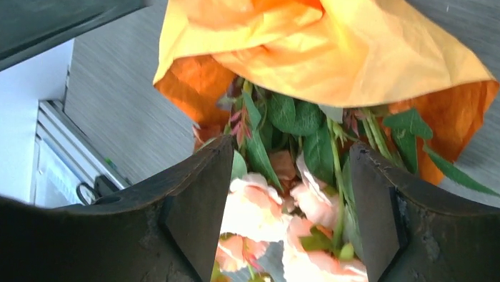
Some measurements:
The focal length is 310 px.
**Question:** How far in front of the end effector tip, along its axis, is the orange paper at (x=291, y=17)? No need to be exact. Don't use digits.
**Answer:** One hundred four millimetres.

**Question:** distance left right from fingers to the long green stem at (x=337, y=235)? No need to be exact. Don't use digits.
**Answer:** Thirty-one millimetres right.

